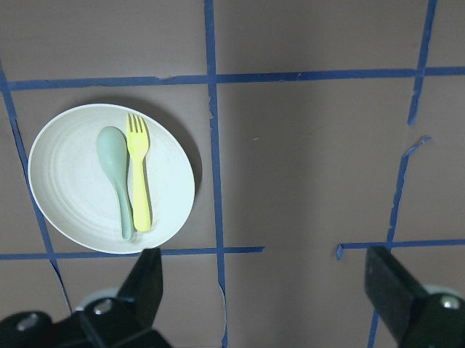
Someone facing the camera is told to glance toward the plate located at 73,192. With 12 o'clock straight ahead, should they glance nearer 9 o'clock or 3 o'clock?
3 o'clock

To push the plate located at 73,192 aside, should the gripper travel along the left or right part of the frame?
left

